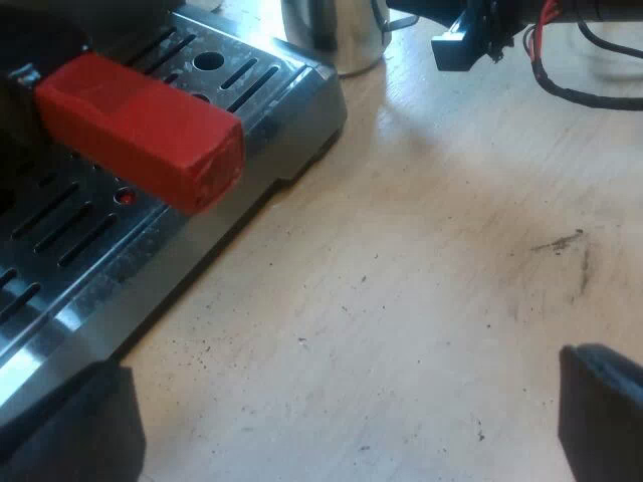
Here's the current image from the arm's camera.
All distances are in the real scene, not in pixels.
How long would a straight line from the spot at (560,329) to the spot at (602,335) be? It's about 22 millimeters.
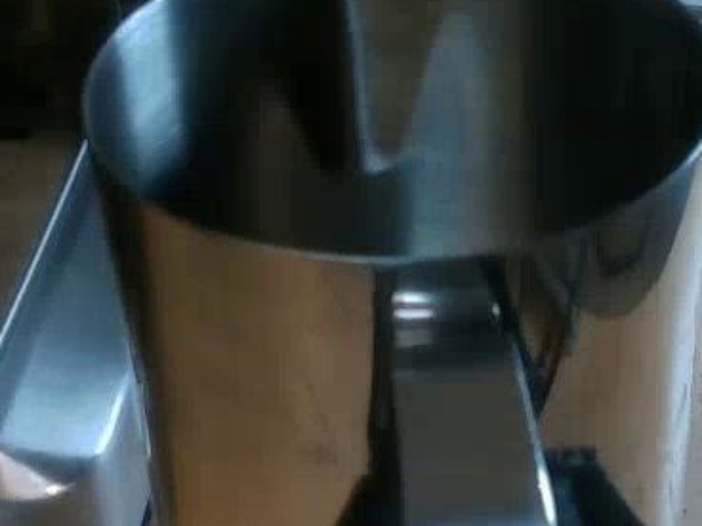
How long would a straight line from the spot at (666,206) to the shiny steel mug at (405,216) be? It's about 70 millimeters.
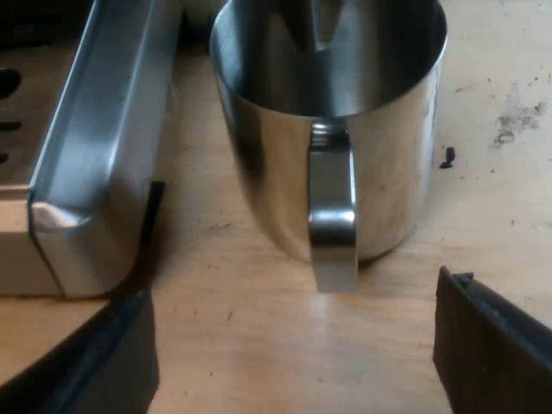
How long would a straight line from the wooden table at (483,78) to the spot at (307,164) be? It's about 167 millimeters.
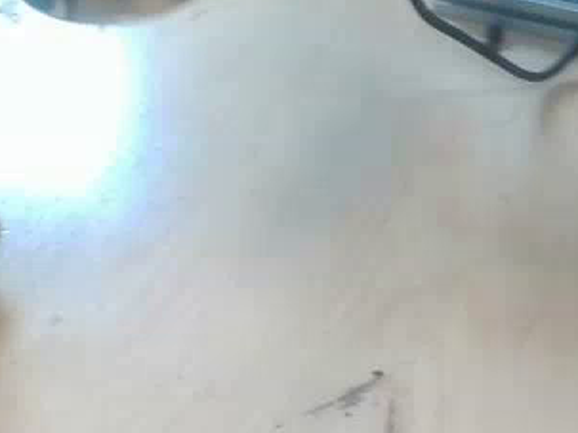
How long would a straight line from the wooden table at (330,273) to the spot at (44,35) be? It's about 222 millimeters.
